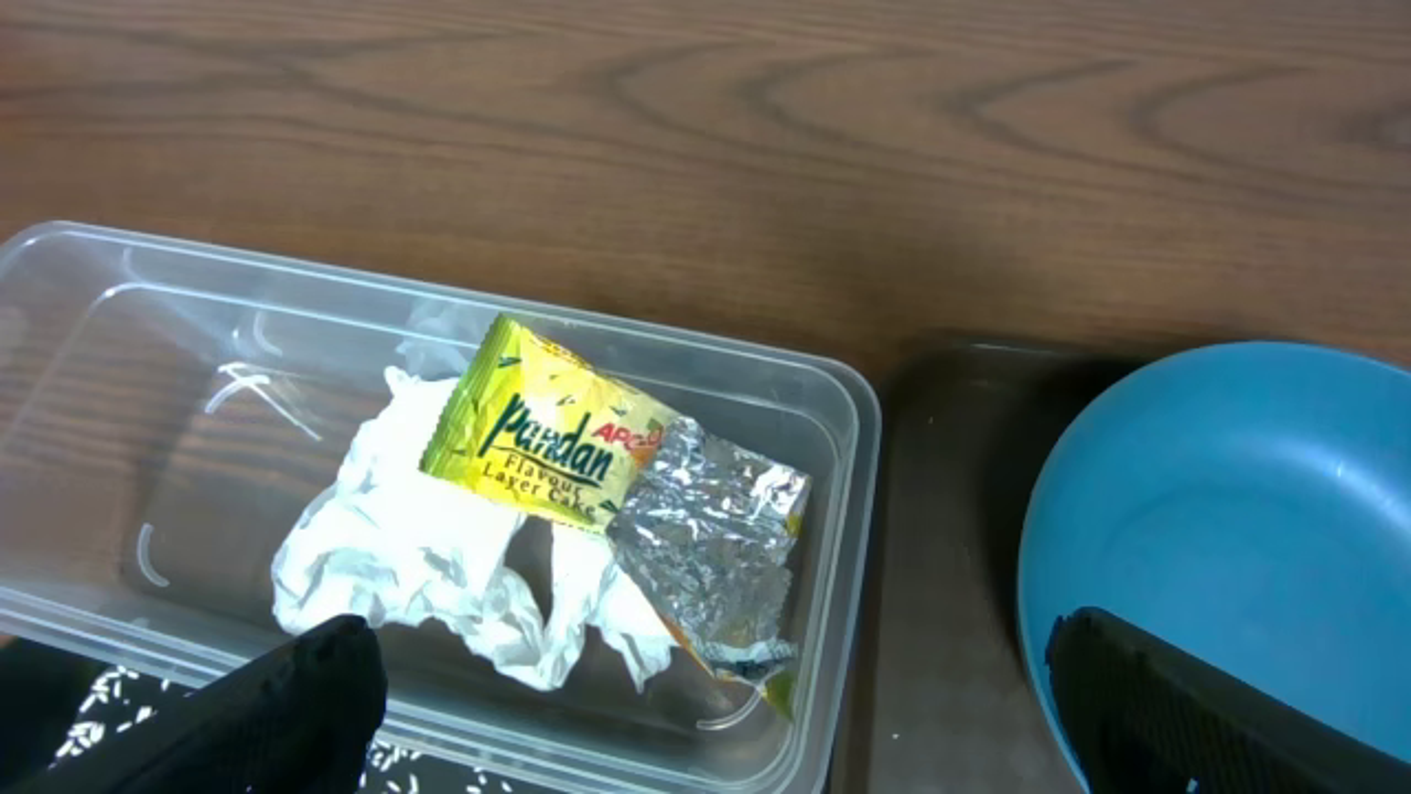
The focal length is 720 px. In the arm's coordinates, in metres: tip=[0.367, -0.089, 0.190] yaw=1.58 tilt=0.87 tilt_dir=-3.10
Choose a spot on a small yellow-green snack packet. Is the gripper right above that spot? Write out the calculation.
Small yellow-green snack packet: pixel (545, 440)
Spot straight below the gripper: (725, 691)
Offset right in the picture ~ -0.059 m
Offset up in the picture ~ 0.077 m
Picture right, in the arm's axes = (cos(yaw), sin(yaw)) = (cos(1.58), sin(1.58)) = (-0.009, 1.000)
Picture up, in the arm's axes = (-sin(yaw), cos(yaw)) = (-1.000, -0.009)
Move = offset right * picture right + offset up * picture up = -0.059 * (-0.009, 1.000) + 0.077 * (-1.000, -0.009) = (-0.076, -0.060) m
Goal = tip + move = (0.367, -0.089) + (-0.076, -0.060) = (0.291, -0.149) m
Distance to move = sqrt((-0.076)**2 + (-0.060)**2) = 0.097 m
Lined up (within 0.02 m)? 0.097 >= 0.02, so no
